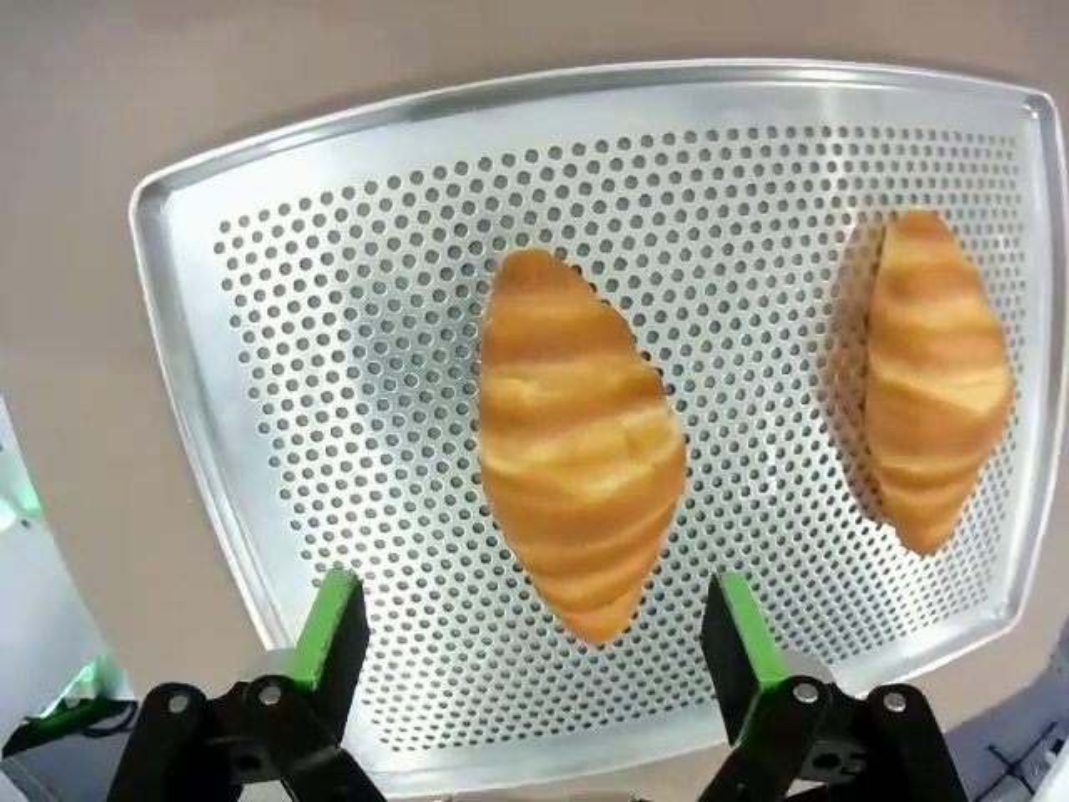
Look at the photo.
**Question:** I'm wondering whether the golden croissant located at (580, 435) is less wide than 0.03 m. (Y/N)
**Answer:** N

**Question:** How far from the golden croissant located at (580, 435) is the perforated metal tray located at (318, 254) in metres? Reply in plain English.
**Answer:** The vector from the perforated metal tray located at (318, 254) to the golden croissant located at (580, 435) has a length of 0.11 m.

